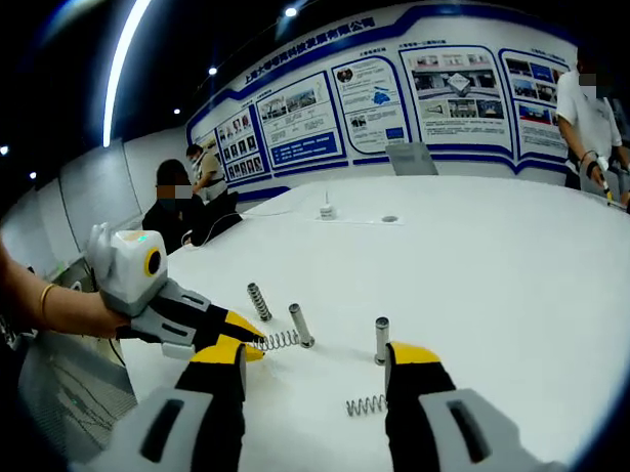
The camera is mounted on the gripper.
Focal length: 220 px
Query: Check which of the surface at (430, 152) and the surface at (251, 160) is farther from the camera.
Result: The surface at (251, 160)
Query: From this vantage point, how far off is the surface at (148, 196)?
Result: 3.45 m
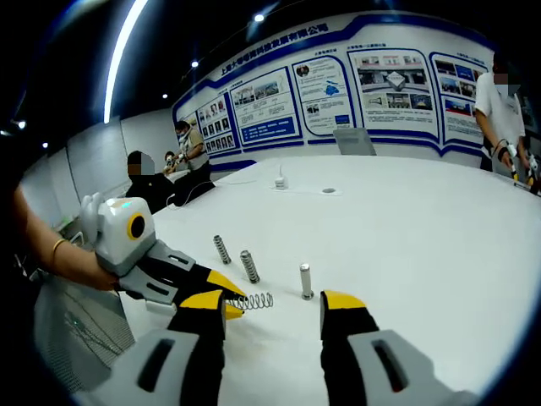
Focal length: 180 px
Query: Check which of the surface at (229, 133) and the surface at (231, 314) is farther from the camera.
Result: The surface at (229, 133)
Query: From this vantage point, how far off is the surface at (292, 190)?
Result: 0.60 m
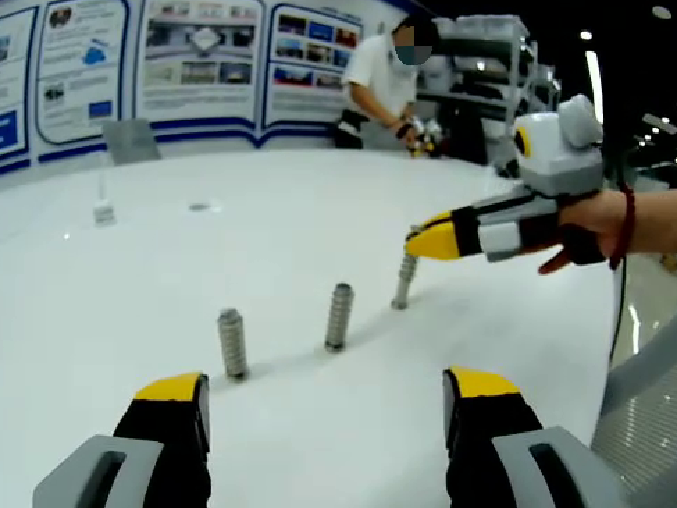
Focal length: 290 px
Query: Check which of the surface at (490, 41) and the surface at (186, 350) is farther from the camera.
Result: The surface at (490, 41)
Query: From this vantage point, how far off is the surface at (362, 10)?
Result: 2.16 m
